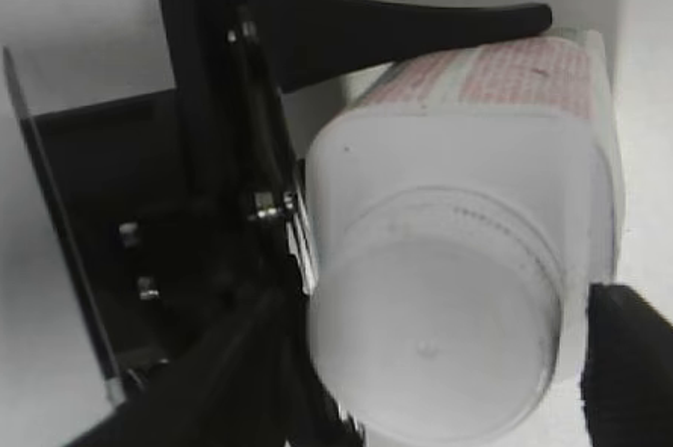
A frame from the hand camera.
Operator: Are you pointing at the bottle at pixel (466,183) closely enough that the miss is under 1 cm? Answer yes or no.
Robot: No
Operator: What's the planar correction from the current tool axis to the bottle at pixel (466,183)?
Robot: Right by 0.5 cm and up by 2.5 cm
